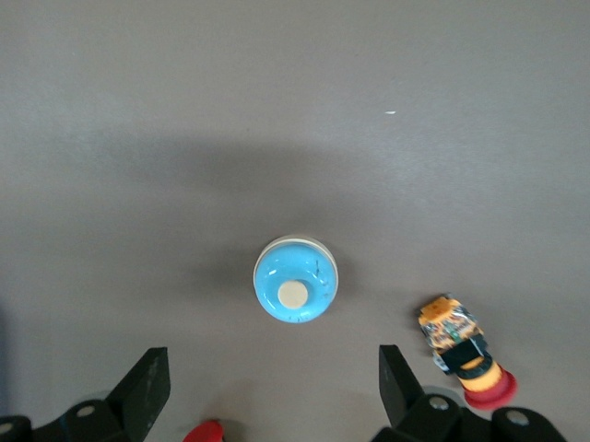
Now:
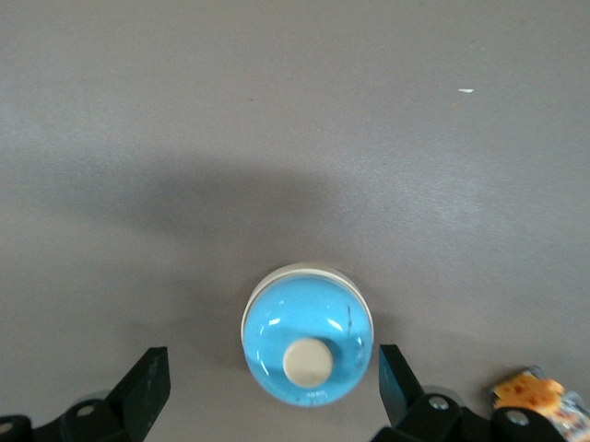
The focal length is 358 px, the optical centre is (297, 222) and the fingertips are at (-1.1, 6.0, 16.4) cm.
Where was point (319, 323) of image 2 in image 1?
[299, 271]
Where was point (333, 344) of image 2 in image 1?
[308, 283]
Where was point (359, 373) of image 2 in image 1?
[326, 301]
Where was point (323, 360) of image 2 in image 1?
[302, 292]
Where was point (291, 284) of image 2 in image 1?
[283, 249]
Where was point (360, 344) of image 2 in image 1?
[326, 283]
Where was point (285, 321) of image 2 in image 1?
[279, 271]
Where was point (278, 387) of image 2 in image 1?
[276, 309]
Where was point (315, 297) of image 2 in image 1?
[297, 256]
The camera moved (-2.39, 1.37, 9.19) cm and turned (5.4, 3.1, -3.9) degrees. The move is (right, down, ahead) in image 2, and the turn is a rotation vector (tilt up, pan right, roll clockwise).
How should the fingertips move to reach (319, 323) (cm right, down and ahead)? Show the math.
In image 1: (299, 271)
Lens distortion: small
Without the rotation = (299, 271) rotated by (-5.4, -3.1, 3.9) degrees = (275, 305)
Shift in x = 275 - 319 = -44 px
Pixels from centre = 275 - 297 = -22 px
Depth = (focal length · move right - pixels from centre · move ahead) / shift = (358 · (-2.39) - (-22) · 9.19) / (-44) = (-855.62 - (-202.18)) / (-44) = -653.44 / (-44) = 14.9 cm
Right of the camera = (x - centre x) · depth / focal length = (319 - 297) · 14.9 / 358 = 0.9 cm
Down from the camera = (y - centre y) · depth / focal length = (323 - 222) · 14.9 / 358 = 4.2 cm
Offset = (right, down, depth) - fingertips = (0.9, 4.2, 14.9) - (-1.1, 6.0, 16.4) = (2.0, -1.8, -1.5) cm
Between the fingers? no
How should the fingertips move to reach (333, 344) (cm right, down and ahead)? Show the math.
In image 1: (308, 283)
Lens distortion: small
Without the rotation = (308, 283) rotated by (-5.4, -3.1, 3.9) degrees = (283, 318)
Shift in x = 283 - 333 = -50 px
Pixels from centre = 283 - 297 = -14 px
Depth = (focal length · move right - pixels from centre · move ahead) / shift = (358 · (-2.39) - (-14) · 9.19) / (-50) = (-855.62 - (-128.66)) / (-50) = -726.96 / (-50) = 14.5 cm
Right of the camera = (x - centre x) · depth / focal length = (333 - 297) · 14.5 / 358 = 1.5 cm
Down from the camera = (y - centre y) · depth / focal length = (344 - 222) · 14.5 / 358 = 4.9 cm
Offset = (right, down, depth) - fingertips = (1.5, 4.9, 14.5) - (-1.1, 6.0, 16.4) = (2.6, -1.1, -1.9) cm
Between the fingers? maybe
